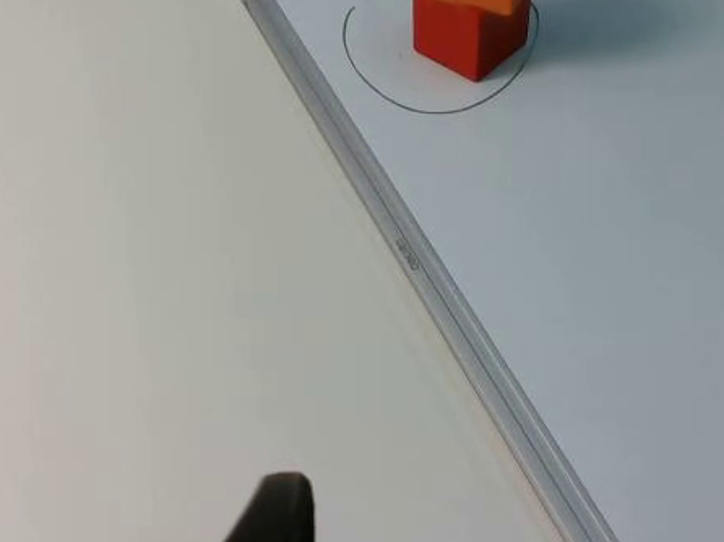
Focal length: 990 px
Estimate how far from the lens point (331,86) is. Reply in plain English.
59.4 centimeters.
How much more depth does point (598,104) have than point (443,378)? Reply in plain English.
Approximately 11.2 centimeters.
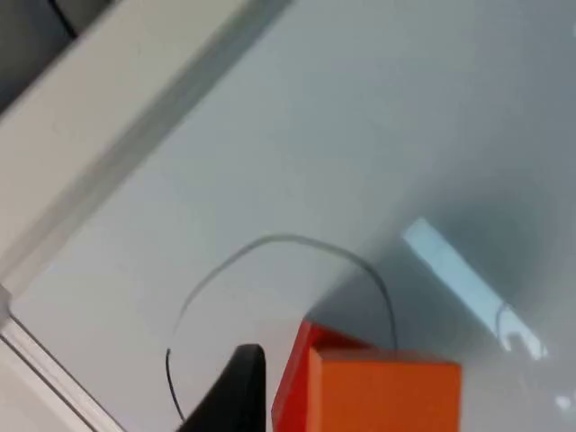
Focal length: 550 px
Estimate how far from the lens point (326,158) is. Reply in plain English.
30.3 centimeters.
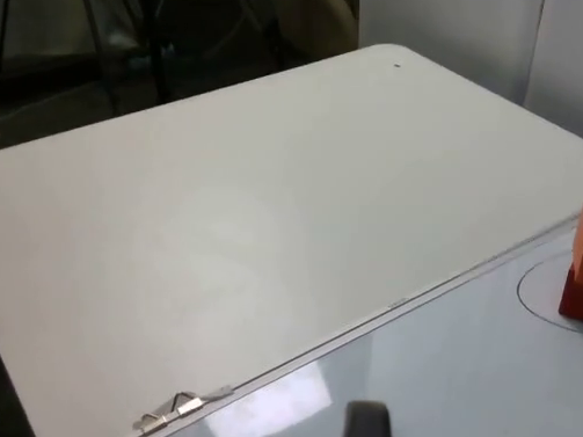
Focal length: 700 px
Estimate how far from the lens point (190,67) is. Reply in plain English.
310.3 centimeters.
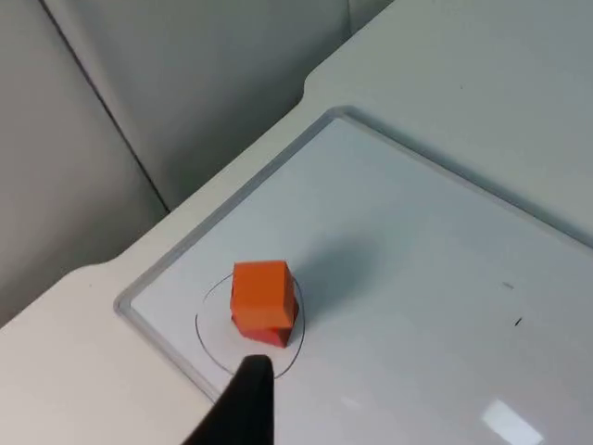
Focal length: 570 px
Estimate how far from the lens point (416,155) is. Reply in plain English.
70.5 centimeters.
